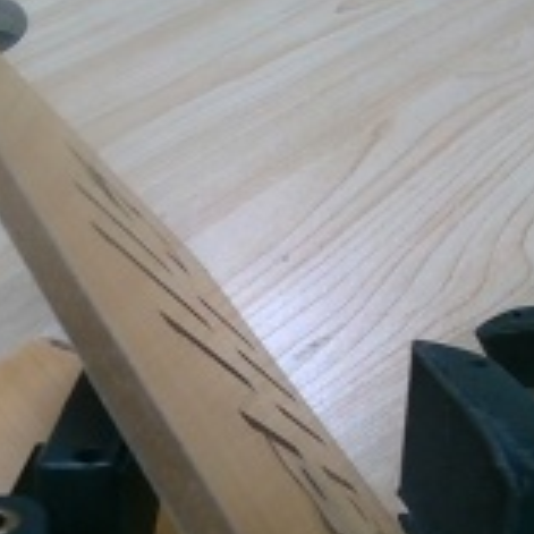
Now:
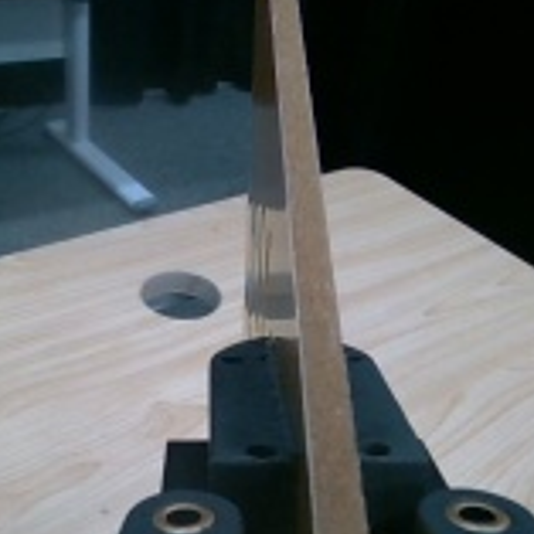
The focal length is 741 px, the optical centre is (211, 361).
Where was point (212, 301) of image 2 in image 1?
[16, 28]
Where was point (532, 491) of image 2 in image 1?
[491, 254]
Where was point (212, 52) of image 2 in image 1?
out of view
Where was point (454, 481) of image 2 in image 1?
[372, 254]
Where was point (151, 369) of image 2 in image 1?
out of view
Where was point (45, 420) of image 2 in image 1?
out of view
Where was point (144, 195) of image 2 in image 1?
out of view
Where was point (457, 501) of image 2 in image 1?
on the gripper
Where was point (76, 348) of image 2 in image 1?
out of view
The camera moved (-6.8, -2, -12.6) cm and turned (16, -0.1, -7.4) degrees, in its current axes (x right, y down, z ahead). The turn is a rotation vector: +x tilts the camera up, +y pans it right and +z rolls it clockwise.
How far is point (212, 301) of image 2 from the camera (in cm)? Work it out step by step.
Same point in image 1: (16, 28)
Lens distortion: small
Corrected for the turn = (16, 28) rotated by (-16, 0.1, 7.4) degrees = (61, 234)
Shift in x = 61 - 212 = -151 px
Pixels from centre = 61 - 211 = -150 px
Depth = (focal length × move right - pixels from centre × move ahead) / shift = (741 × (-6.8) - (-150) × (-12.6)) / (-151) = (-5038.8 - 1890) / (-151) = -6928.8 / (-151) = 45.9 cm
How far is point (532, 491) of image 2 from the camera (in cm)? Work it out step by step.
Same point in image 1: (491, 254)
Lens distortion: small
Corrected for the turn = (491, 254) rotated by (-16, 0.1, 7.4) degrees = (492, 499)
Shift in x = 492 - 532 = -40 px
Pixels from centre = 492 - 211 = 281 px
Depth = (focal length × move right - pixels from centre × move ahead) / shift = (741 × (-6.8) - 281 × (-12.6)) / (-40) = (-5038.8 - (-3540.6)) / (-40) = -1498.2 / (-40) = 37.5 cm
